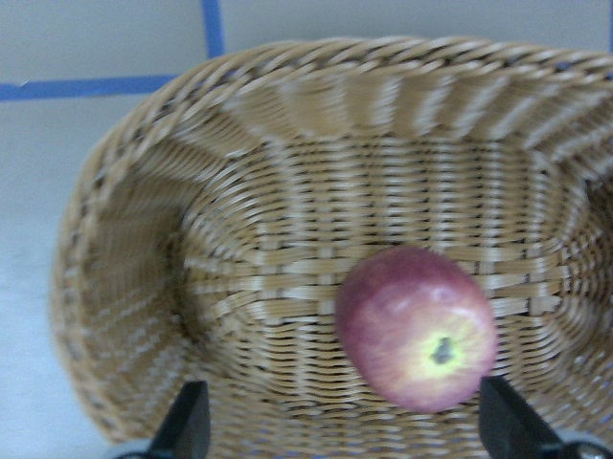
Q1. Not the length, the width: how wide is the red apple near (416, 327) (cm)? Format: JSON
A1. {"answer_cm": 6.9}

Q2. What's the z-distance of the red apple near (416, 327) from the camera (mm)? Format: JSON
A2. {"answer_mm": 198}

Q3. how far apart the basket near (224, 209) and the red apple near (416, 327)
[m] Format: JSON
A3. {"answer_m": 0.121}

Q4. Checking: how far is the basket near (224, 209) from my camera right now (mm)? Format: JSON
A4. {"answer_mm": 250}

